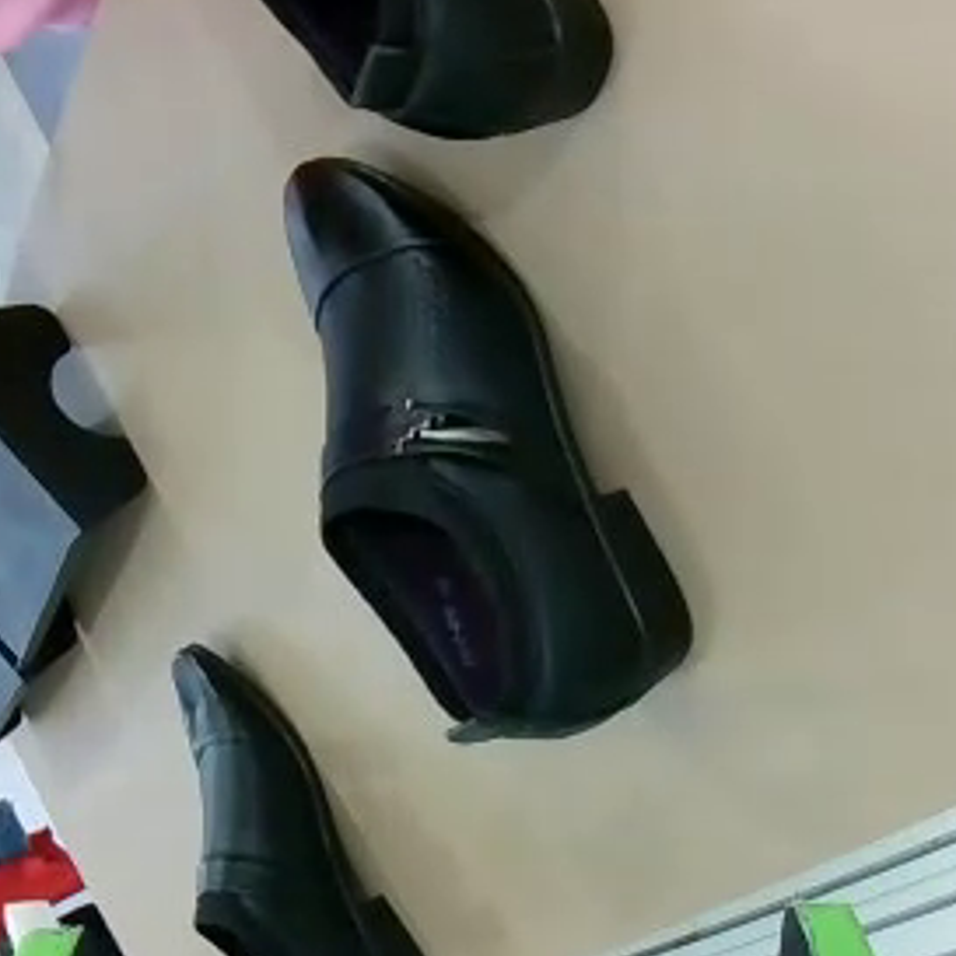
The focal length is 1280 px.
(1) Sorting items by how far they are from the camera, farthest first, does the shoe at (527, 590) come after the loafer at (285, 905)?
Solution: yes
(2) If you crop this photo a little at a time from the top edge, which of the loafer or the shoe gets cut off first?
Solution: the shoe
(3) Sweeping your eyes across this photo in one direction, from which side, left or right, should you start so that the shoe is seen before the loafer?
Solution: right
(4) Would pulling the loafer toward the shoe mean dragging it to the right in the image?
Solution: yes
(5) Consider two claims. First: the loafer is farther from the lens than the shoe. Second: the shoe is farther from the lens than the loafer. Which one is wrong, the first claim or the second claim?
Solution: the second claim
